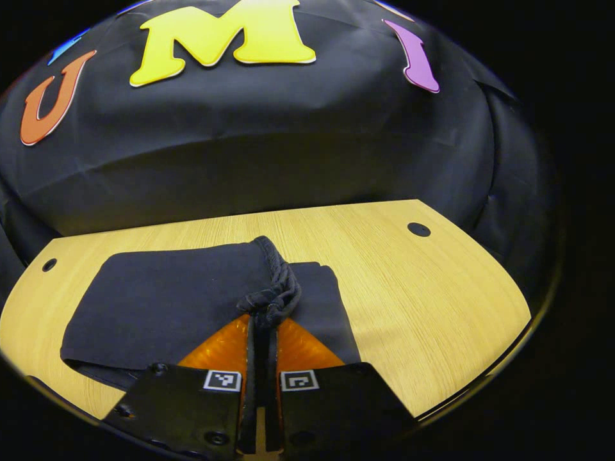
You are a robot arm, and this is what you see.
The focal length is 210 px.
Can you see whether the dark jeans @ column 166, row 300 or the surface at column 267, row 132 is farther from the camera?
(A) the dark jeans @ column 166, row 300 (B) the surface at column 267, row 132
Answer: B
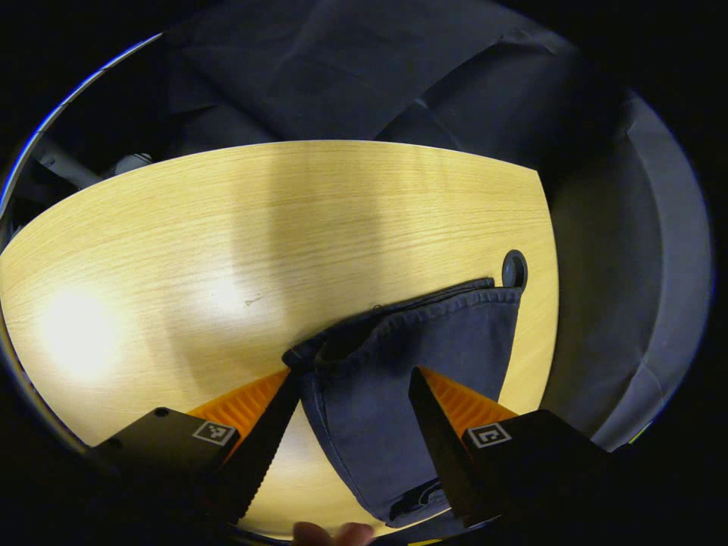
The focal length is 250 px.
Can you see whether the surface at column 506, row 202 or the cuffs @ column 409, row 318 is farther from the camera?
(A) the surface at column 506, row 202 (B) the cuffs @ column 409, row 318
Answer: A
